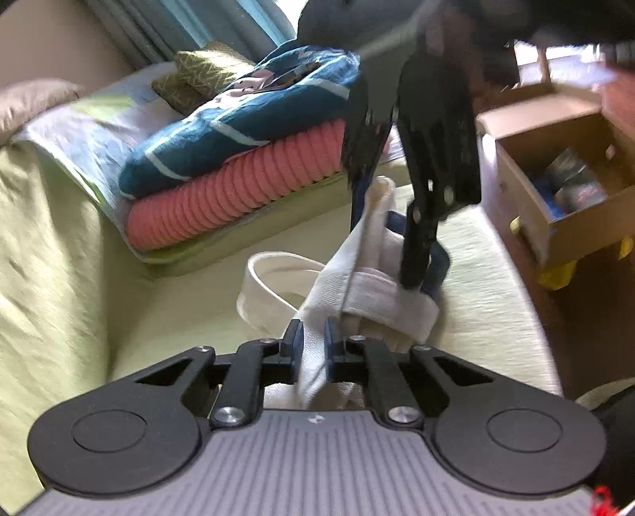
Please report the distance between the lens and the pale green quilted bed cover at pixel [119, 318]. Answer: Around 45.4 cm
Please report the distance between the lens and the point at [81, 215]. Answer: Around 41.2 cm
Please report the distance between the lens and the white canvas shopping bag at pixel [357, 286]. Answer: Around 16.3 cm
Please report the distance between the lens and the point at [303, 109]. Answer: Around 35.2 cm
Please report the distance between the lens and the point at [236, 167]. Answer: Around 42.3 cm
Please report the distance between the lens and the point at [196, 224]. Answer: Around 47.1 cm
